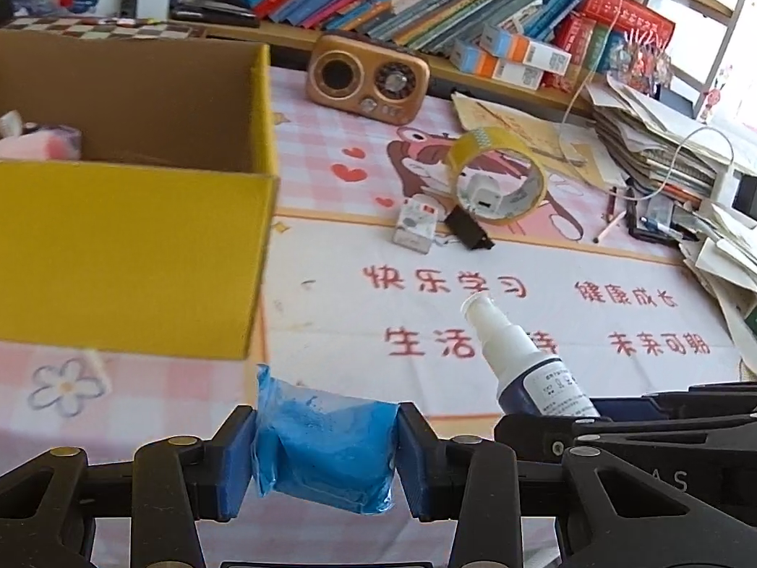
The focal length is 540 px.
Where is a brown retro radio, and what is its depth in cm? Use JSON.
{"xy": [368, 82], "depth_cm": 57.8}
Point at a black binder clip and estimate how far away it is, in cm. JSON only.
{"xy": [469, 227], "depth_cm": 43.9}
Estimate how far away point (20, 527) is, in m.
0.063
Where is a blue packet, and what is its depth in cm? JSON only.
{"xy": [324, 456], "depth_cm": 12.0}
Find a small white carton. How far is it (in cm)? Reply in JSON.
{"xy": [415, 223], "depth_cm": 42.0}
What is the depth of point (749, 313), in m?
0.442
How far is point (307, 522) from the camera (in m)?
0.294
